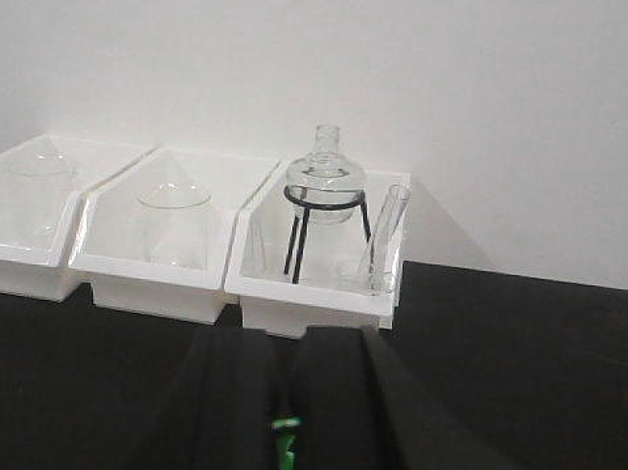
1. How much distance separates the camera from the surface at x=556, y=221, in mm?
748 mm.
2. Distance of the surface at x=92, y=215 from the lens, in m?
0.626 m.
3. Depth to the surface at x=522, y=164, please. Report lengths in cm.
72.9 cm.
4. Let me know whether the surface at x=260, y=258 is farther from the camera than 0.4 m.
Yep.
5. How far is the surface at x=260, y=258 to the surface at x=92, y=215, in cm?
17.0 cm.
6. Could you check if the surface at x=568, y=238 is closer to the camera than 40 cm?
Nope.
